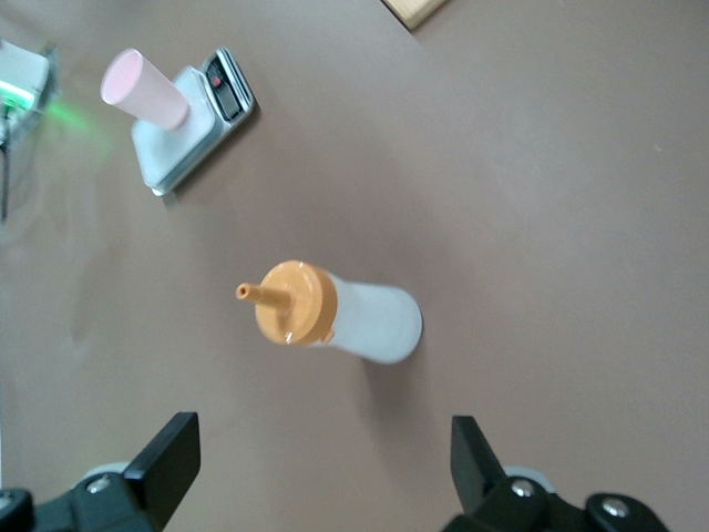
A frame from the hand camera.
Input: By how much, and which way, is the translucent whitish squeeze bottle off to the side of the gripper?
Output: Left: 19 mm.
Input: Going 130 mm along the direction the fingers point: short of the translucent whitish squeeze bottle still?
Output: No.
